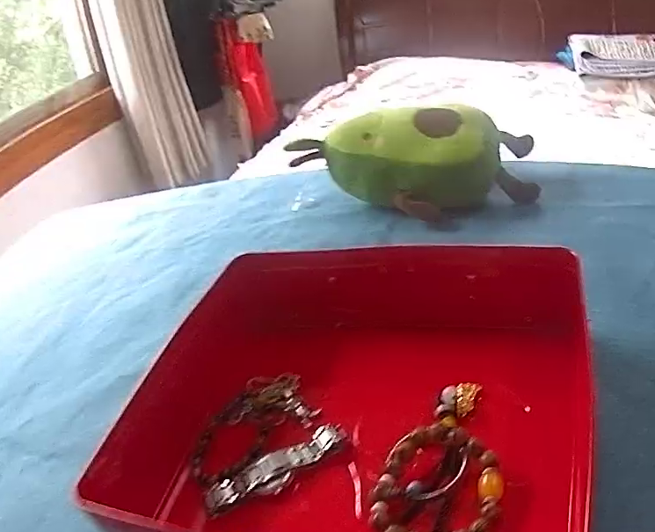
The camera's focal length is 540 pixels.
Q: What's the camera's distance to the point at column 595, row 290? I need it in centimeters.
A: 38.3
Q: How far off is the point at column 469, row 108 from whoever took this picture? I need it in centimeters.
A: 54.3
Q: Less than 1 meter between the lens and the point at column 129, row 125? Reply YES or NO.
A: NO
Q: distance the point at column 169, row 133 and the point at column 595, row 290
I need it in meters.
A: 1.969
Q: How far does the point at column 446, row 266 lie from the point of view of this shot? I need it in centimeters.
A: 36.3
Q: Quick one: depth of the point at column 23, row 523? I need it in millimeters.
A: 319
